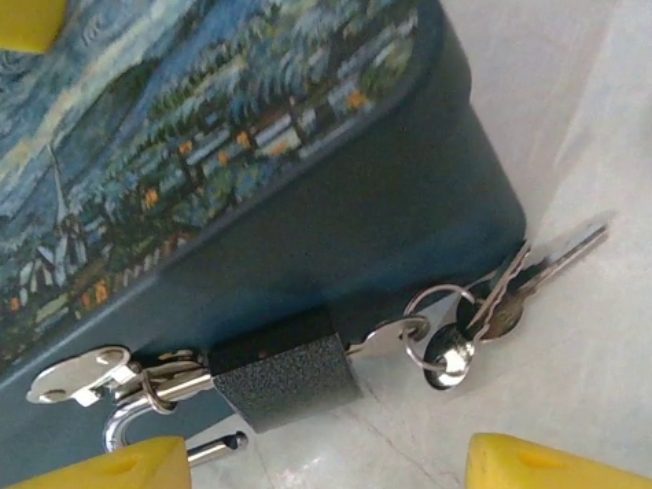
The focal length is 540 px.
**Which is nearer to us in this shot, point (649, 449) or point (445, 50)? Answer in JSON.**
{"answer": "point (445, 50)"}

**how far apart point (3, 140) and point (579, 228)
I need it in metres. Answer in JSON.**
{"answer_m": 0.13}

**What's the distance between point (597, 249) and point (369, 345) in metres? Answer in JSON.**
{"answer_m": 0.06}

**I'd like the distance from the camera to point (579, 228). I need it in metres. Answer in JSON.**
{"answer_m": 0.13}

